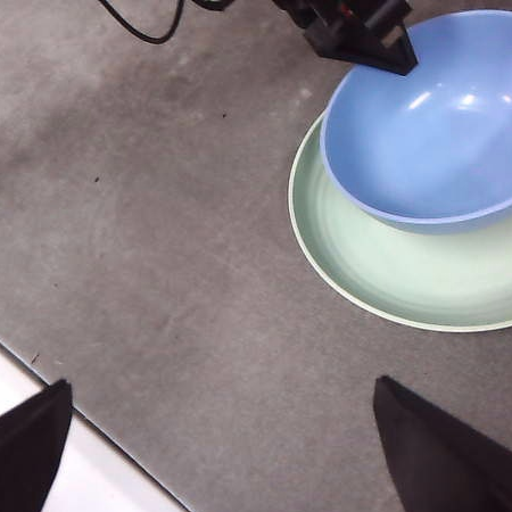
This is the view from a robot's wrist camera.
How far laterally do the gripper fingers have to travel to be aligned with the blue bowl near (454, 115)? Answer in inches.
5.9 right

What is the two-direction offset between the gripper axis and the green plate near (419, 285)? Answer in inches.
4.8 right, then 2.1 down

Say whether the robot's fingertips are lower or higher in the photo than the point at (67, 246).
lower

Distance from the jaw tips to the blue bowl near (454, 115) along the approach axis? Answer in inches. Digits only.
9.7

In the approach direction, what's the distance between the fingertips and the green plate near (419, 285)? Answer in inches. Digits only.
7.7

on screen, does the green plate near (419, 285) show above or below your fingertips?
above

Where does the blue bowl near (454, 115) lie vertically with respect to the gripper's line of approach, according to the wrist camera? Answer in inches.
1.8 up

